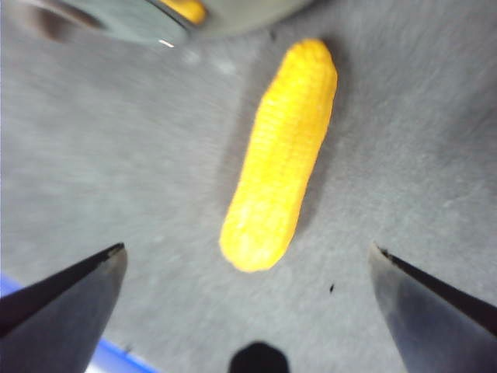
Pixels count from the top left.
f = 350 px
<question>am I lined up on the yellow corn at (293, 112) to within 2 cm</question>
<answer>no</answer>
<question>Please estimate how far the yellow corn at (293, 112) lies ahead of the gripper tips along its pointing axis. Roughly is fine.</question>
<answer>8 cm</answer>
